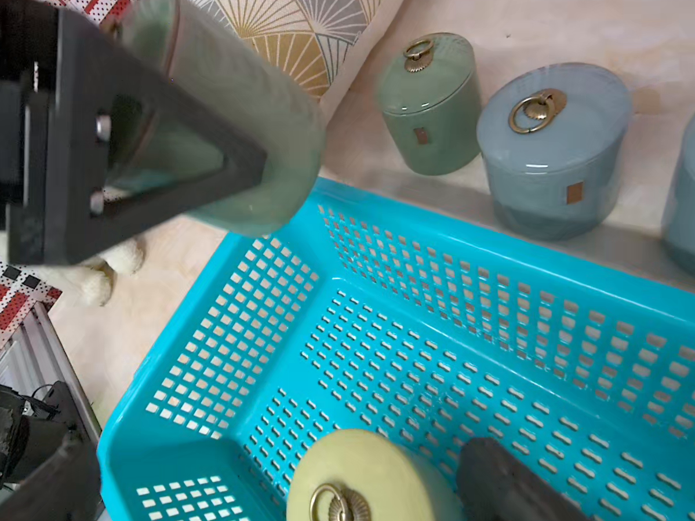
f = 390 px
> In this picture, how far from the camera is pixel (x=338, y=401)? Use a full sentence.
The distance between the camera and pixel (x=338, y=401) comes out to 32.8 cm.
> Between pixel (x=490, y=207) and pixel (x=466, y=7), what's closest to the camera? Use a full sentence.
Of pixel (x=490, y=207) and pixel (x=466, y=7), the camera is closer to pixel (x=490, y=207).
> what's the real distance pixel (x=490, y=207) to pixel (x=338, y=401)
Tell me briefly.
The Euclidean distance from pixel (x=490, y=207) to pixel (x=338, y=401) measures 19.8 cm.
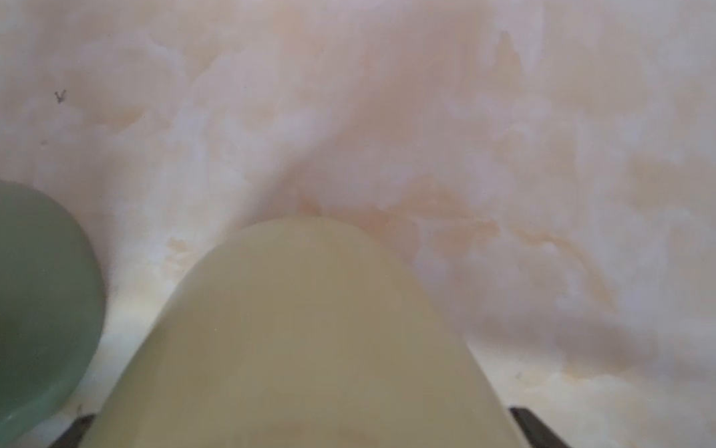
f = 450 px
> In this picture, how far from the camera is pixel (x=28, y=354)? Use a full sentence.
The distance between the camera and pixel (x=28, y=354) comes out to 10.7 cm.
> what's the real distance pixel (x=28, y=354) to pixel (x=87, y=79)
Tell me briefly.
The Euclidean distance from pixel (x=28, y=354) to pixel (x=87, y=79) measures 8.9 cm.
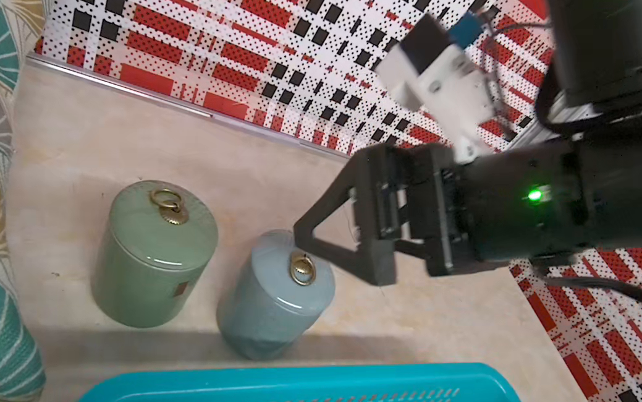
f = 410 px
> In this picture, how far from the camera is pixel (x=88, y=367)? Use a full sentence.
The distance between the camera and pixel (x=88, y=367) comes out to 29.2 cm.
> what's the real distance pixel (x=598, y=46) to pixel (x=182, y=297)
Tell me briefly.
The Euclidean distance from pixel (x=598, y=46) to pixel (x=182, y=297) measures 29.9 cm.
